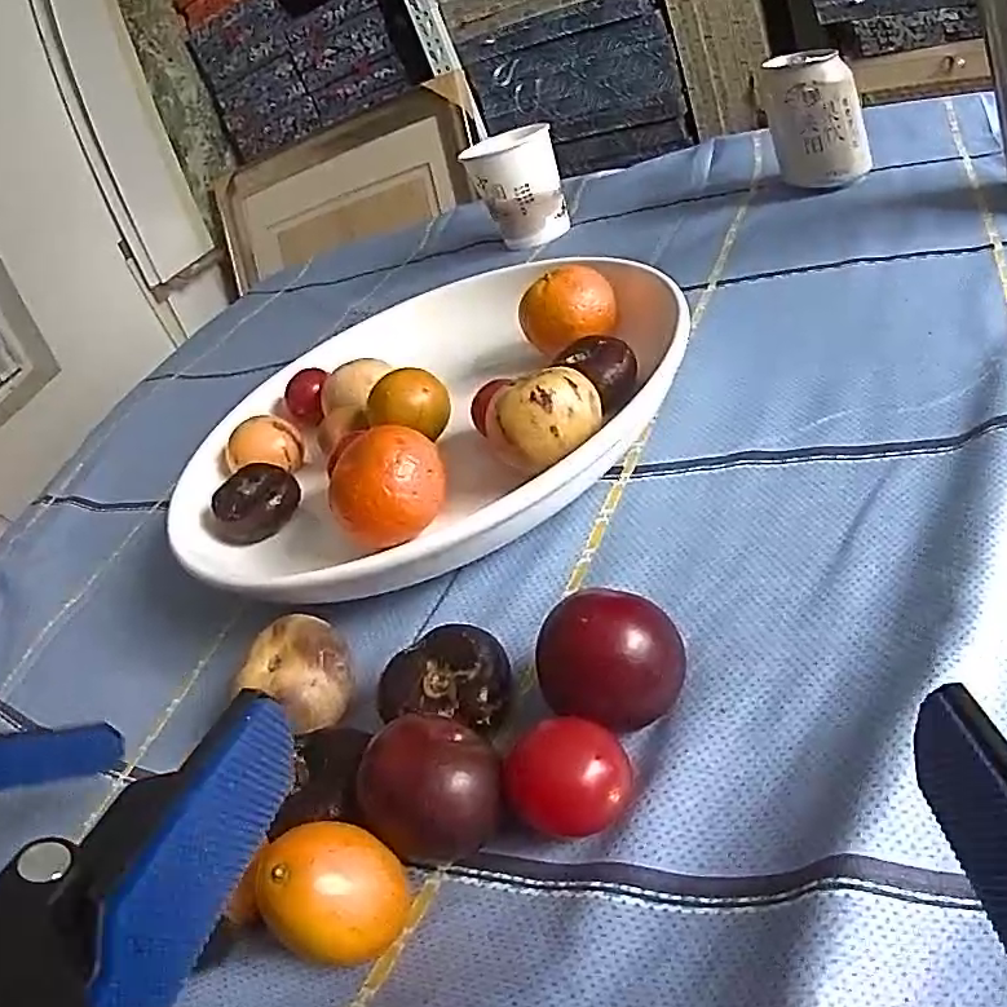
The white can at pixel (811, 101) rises 0.086 metres from the table.
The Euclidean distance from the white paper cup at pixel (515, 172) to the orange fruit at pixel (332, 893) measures 0.504 metres.
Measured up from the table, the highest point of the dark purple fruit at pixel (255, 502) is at 0.031 metres.
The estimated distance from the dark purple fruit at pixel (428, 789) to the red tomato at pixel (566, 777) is 0.033 metres.
